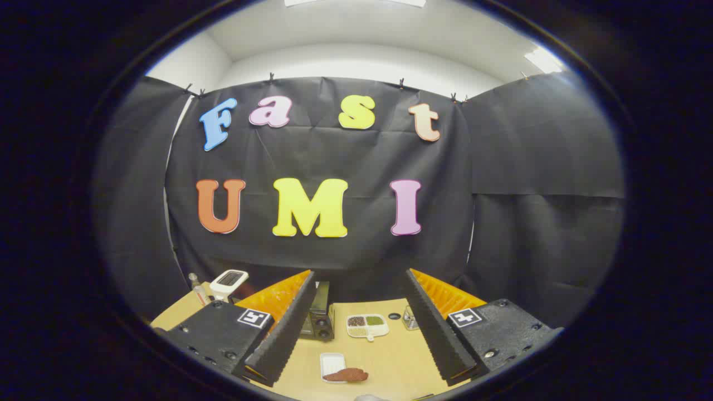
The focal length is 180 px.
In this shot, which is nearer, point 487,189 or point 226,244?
point 226,244

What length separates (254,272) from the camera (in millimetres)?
724

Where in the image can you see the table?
(389, 356)

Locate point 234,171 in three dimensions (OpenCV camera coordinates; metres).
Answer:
(-0.653, -0.187, 0.734)

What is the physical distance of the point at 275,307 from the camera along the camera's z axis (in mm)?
81

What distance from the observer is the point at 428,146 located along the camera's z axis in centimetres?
89.9

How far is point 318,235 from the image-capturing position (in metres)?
0.806

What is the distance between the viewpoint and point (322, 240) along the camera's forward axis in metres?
0.806

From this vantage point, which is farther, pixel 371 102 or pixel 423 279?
pixel 371 102

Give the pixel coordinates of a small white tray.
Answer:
(331, 363)

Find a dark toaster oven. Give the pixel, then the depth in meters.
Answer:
(319,317), 0.396 meters

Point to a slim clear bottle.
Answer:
(196, 287)

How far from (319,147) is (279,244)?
56.9 cm

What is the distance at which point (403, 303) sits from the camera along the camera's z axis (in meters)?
0.717

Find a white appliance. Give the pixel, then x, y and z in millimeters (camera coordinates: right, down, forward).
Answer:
(228,284), at (-552, 388, 507)

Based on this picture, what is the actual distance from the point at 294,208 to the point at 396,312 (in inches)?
28.45

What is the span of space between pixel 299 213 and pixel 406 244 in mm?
548

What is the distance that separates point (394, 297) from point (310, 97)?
1353 millimetres

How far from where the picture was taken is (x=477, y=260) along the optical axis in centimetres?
85.4

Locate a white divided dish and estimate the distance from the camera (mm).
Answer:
(366, 327), 528 mm

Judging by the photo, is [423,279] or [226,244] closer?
[423,279]

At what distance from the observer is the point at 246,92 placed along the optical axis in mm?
726

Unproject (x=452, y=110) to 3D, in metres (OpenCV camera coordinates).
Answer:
(0.608, -0.709, 0.926)
